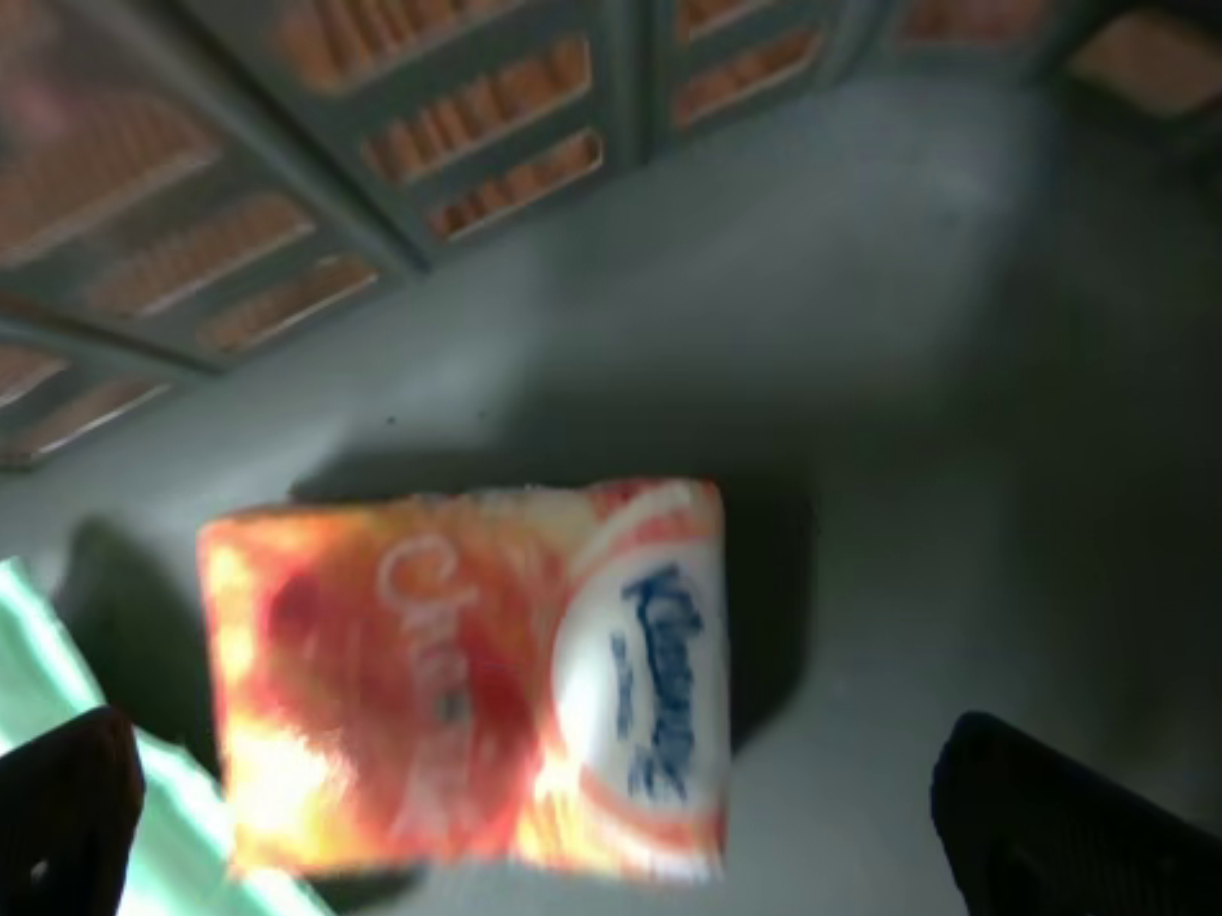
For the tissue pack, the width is 4.9 cm.
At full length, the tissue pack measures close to 7.0 cm.
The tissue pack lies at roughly 11.1 cm from the camera.
